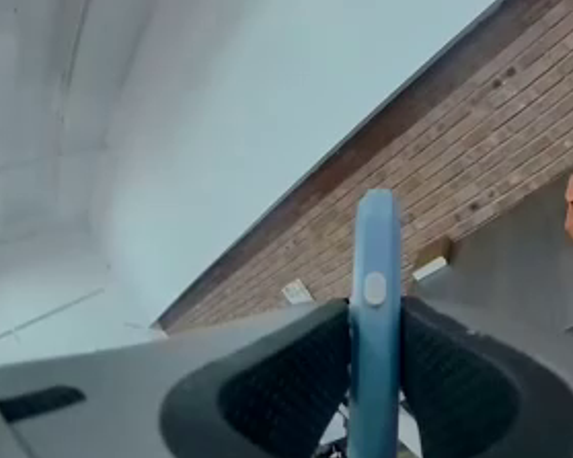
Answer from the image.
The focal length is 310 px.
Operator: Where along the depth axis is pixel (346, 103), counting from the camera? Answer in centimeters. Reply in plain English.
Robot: From the viewpoint of this photo, pixel (346, 103) is 117cm away.
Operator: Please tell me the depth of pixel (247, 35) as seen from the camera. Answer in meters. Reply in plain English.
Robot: The z-distance from the camera to pixel (247, 35) is 1.37m.
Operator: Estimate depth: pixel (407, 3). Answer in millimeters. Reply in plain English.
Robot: Pixel (407, 3) has a depth from the camera of 847mm.
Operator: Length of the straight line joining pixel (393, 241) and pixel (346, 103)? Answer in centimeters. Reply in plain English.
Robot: From pixel (393, 241) to pixel (346, 103) it is 120cm.
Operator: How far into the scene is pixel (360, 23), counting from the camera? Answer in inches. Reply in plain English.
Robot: The z-distance from the camera to pixel (360, 23) is 39in.
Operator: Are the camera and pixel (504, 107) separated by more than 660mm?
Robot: Yes.
